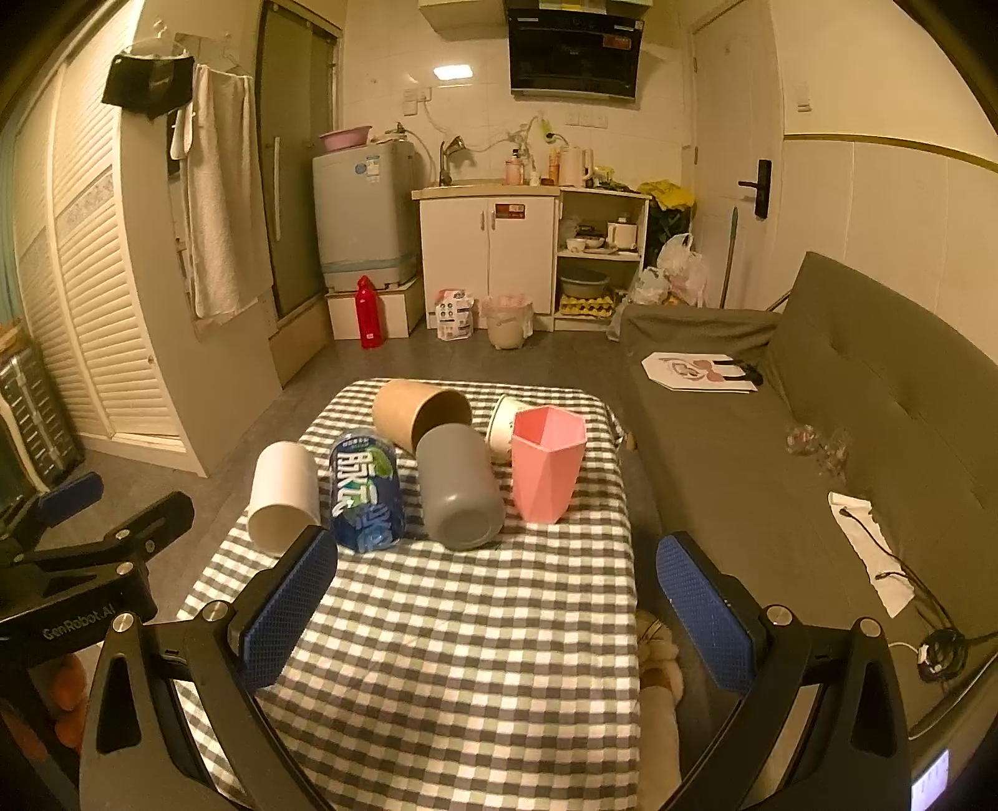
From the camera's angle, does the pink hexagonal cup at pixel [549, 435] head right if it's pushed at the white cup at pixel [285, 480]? No
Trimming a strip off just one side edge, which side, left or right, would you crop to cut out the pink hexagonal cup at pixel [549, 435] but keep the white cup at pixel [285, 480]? Right
